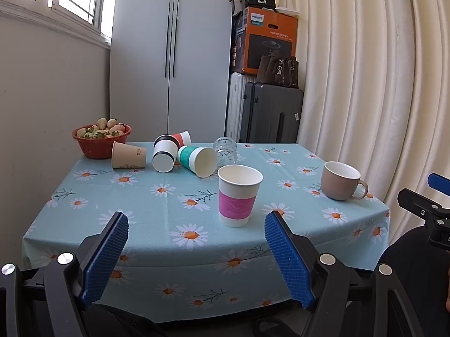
Fingers open to 87 millimeters. Is the tan cup near 128,155 too wide for them? Format: JSON
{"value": false}

Express, in the camera's frame, the shift needed to bring the teal cup near 199,160 to the location of the black-banded cup near 164,153: left/right, up/down, forward/back. In millimeters, please. Roughly is fine. Use signs: + is right and down and forward. Format: JSON
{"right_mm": -85, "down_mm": -17, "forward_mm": 14}

in this photo, which way does the red bowl near 101,141 have to slide to end up at the mug: right or left? Format: JSON
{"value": "right"}

